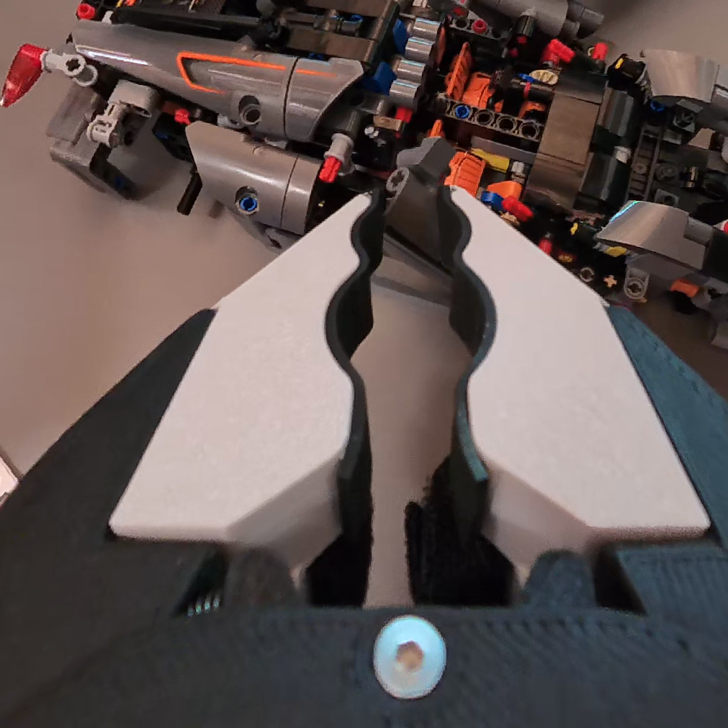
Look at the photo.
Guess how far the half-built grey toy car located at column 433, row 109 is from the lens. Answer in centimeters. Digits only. 18.0
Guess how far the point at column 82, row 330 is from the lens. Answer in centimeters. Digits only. 22.8
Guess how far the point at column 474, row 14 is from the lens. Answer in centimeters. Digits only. 18.7
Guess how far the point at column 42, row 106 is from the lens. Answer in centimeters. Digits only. 24.2
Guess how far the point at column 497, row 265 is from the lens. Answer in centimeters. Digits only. 10.1
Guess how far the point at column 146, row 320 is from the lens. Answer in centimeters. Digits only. 22.6
